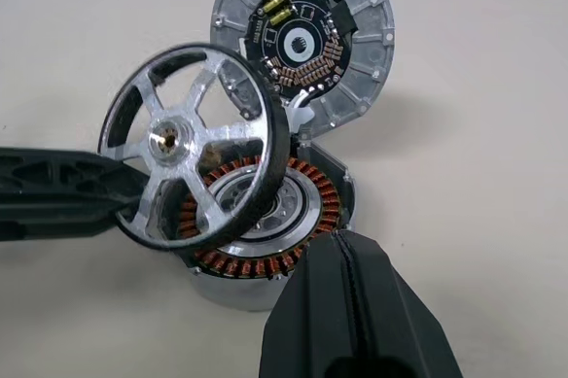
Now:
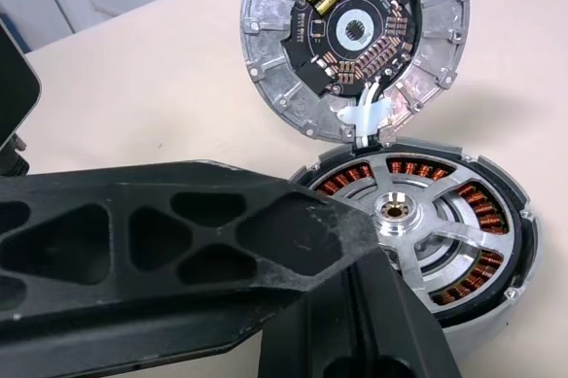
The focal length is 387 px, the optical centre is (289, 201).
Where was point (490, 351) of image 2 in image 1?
hidden
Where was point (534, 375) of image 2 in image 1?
hidden
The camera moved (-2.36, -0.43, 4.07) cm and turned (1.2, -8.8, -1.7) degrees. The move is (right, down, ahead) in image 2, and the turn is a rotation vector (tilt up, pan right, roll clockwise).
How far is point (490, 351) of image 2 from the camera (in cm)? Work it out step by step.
Same point in image 1: hidden, so can't triangulate
Depth by eye ≈ 12.7 cm
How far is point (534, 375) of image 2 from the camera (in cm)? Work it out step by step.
Same point in image 1: hidden, so can't triangulate
Depth by eye ≈ 12.0 cm
